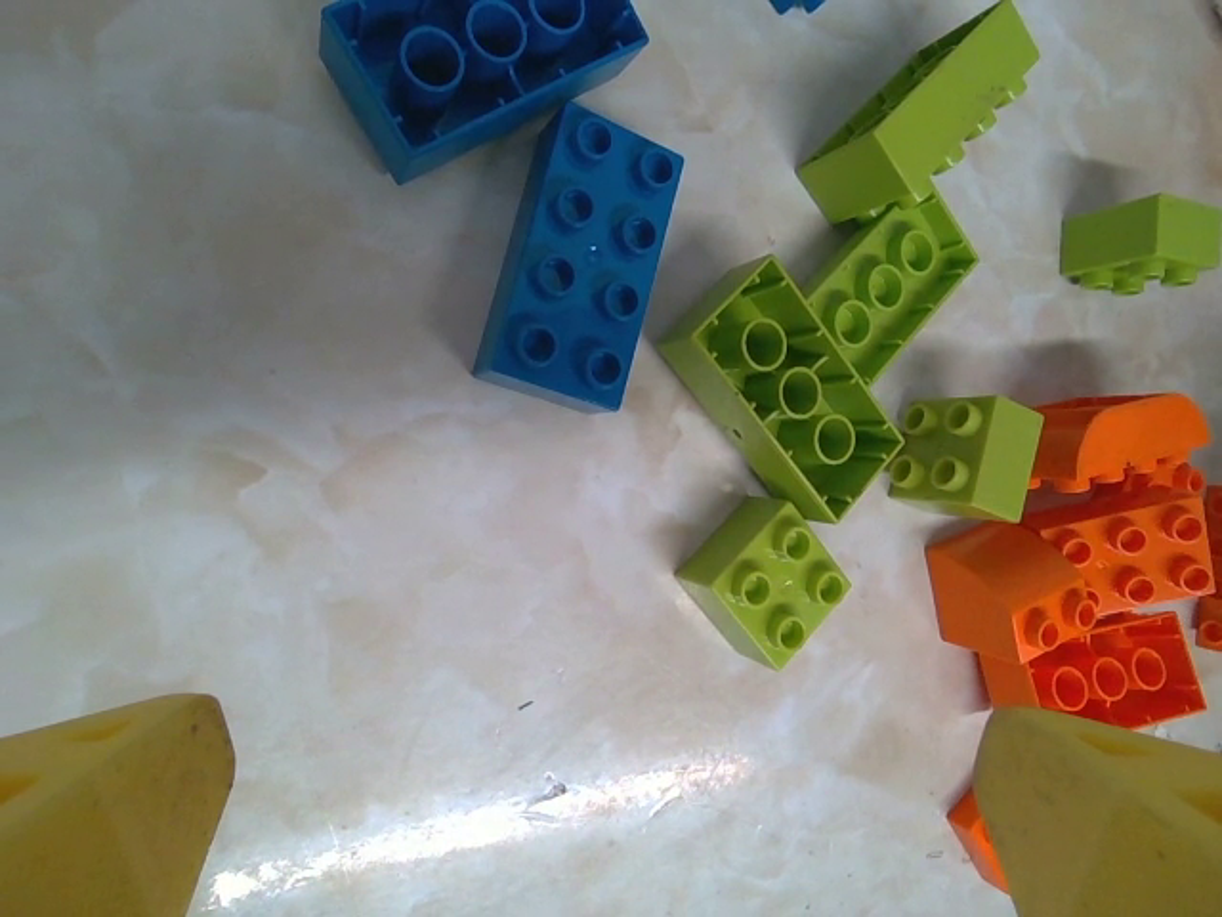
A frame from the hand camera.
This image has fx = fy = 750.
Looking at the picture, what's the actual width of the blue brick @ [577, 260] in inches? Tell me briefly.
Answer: Around 1.4 inches across.
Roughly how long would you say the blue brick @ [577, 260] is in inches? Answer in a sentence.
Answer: It measures roughly 2.5 inches.
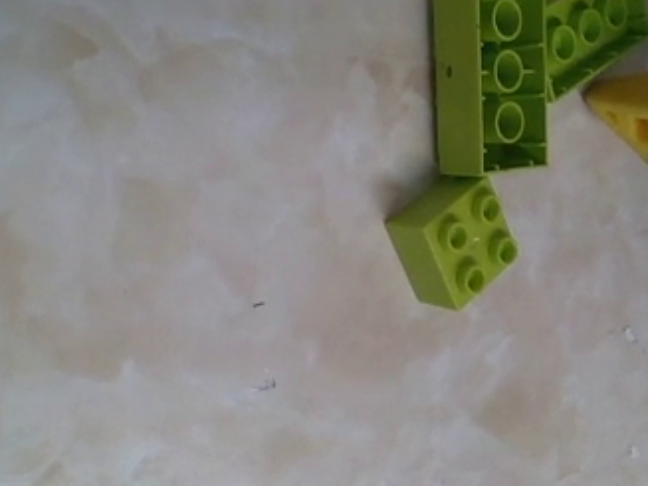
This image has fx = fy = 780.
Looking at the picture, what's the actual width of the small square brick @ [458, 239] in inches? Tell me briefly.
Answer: Around 1.4 inches across.
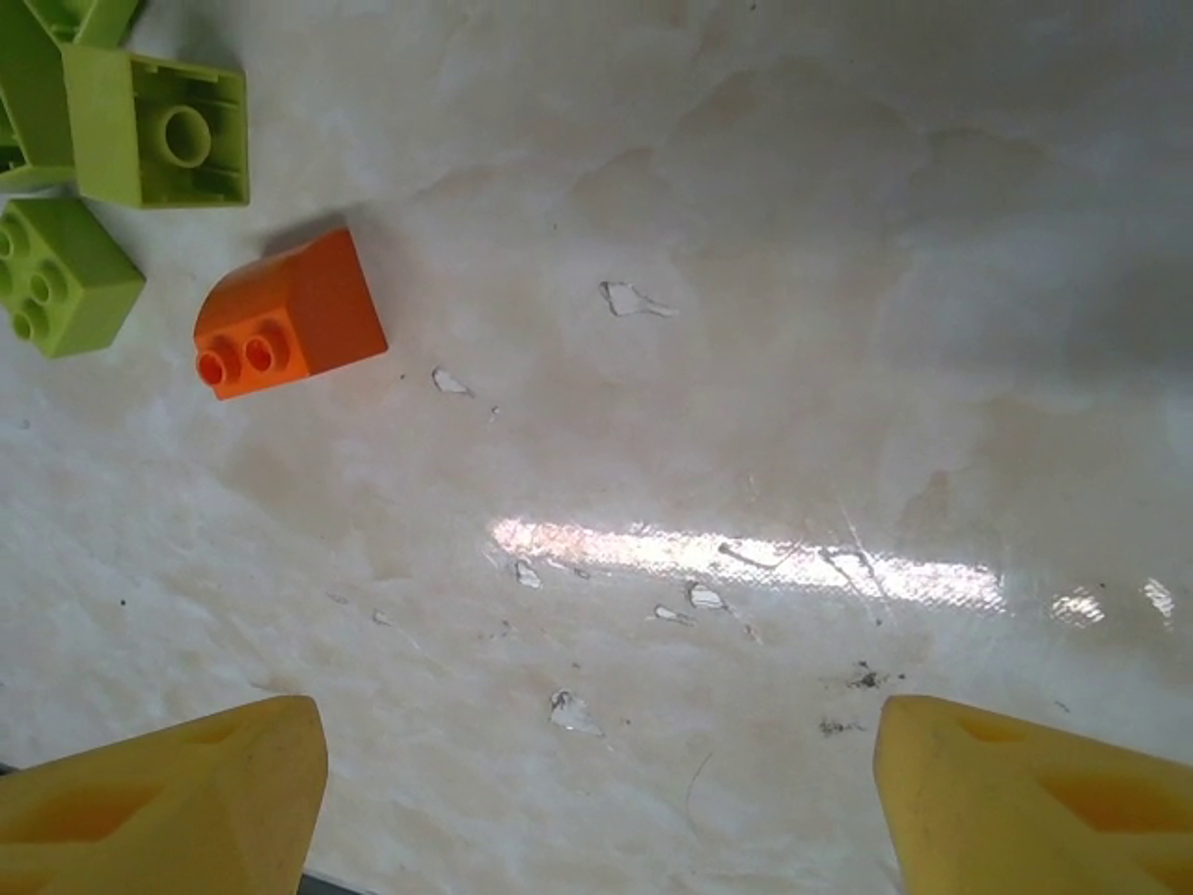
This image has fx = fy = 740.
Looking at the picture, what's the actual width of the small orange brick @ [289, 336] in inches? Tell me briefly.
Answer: Around 1.6 inches across.
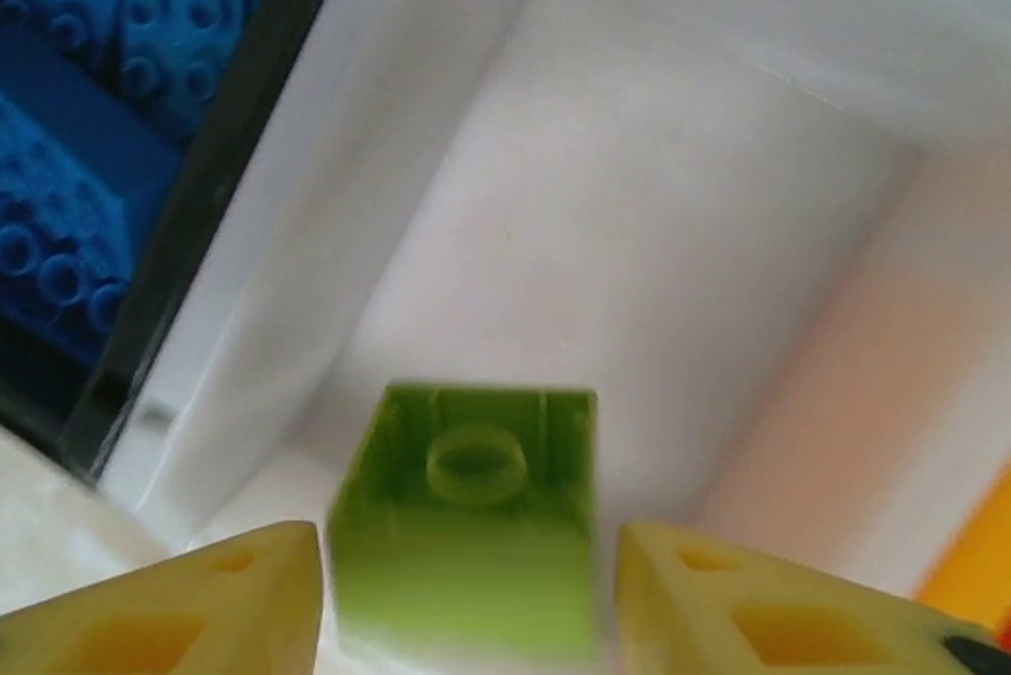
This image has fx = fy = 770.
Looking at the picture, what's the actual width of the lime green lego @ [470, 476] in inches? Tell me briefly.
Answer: Around 1.3 inches across.
